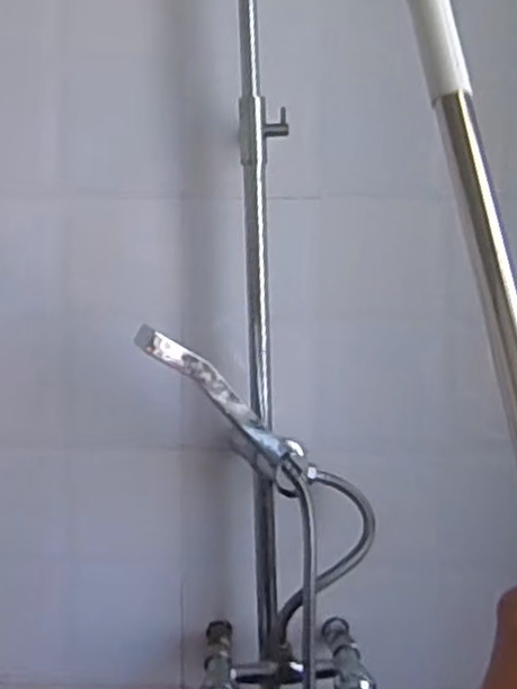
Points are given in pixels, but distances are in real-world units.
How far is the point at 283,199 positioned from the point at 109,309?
0.248 m

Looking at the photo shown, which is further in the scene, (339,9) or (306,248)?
(306,248)

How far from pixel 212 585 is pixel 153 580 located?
0.233 feet

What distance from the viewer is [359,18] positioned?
0.865m

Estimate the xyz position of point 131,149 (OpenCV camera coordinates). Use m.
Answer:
(-0.152, -0.234, 0.913)

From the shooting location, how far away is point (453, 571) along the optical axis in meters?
0.941

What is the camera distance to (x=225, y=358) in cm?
91.5

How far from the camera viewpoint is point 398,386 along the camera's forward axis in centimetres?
95.4

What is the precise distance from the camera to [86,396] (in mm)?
951

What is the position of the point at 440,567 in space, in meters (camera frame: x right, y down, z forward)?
(0.203, 0.248, 0.950)

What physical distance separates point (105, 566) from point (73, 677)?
0.142 meters

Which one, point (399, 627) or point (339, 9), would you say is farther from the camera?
point (399, 627)

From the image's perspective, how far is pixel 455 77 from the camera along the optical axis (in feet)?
1.765

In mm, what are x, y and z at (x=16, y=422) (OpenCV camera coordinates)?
(-292, 92, 943)

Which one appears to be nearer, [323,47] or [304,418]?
[323,47]

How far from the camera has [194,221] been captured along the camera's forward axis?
890mm

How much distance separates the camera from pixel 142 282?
935 millimetres

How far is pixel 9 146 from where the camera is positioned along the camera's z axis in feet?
2.927

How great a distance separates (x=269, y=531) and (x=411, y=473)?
18.2 cm

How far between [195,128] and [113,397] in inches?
13.16

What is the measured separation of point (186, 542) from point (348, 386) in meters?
0.269
